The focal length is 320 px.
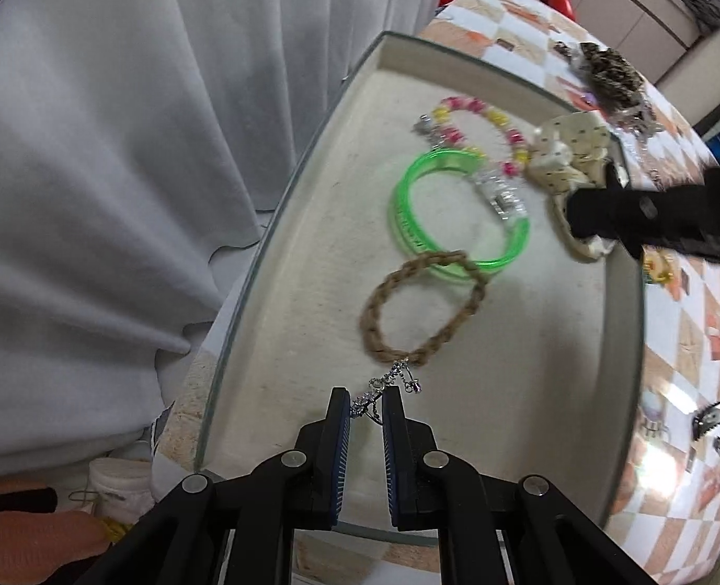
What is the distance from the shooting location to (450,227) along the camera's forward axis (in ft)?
0.573

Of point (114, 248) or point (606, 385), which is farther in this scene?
point (114, 248)

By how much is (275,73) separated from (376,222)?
40.9 cm

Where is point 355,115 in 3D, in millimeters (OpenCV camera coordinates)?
(-4, -119, 194)

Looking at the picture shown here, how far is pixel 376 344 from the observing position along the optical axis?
0.502 feet

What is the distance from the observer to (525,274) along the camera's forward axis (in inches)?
6.75

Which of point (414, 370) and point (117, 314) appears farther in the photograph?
point (117, 314)

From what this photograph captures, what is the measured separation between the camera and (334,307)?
0.159 meters

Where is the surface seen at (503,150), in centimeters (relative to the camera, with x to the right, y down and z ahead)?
(9.9, -10.1, 19.6)

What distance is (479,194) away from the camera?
182 millimetres

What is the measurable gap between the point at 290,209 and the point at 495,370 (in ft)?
0.438

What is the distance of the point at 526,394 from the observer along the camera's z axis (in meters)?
0.154

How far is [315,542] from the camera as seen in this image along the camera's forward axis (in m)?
0.128

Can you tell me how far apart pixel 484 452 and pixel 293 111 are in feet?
2.091

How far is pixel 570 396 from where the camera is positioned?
0.512 ft

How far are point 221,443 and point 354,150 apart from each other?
0.587 feet
